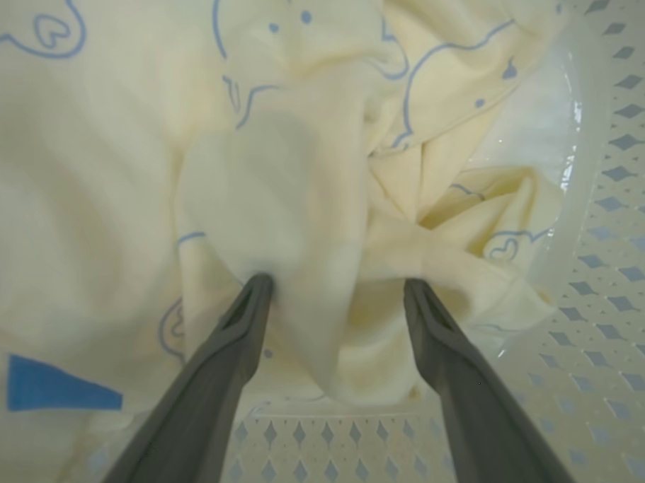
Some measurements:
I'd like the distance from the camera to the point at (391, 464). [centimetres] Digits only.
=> 14.3
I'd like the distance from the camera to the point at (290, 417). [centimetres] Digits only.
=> 15.7
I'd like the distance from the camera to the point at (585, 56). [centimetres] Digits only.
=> 11.0
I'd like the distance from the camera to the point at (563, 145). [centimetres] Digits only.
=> 12.6
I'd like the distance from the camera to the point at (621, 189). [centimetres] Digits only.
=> 11.1
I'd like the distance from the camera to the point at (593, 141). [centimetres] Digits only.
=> 11.6
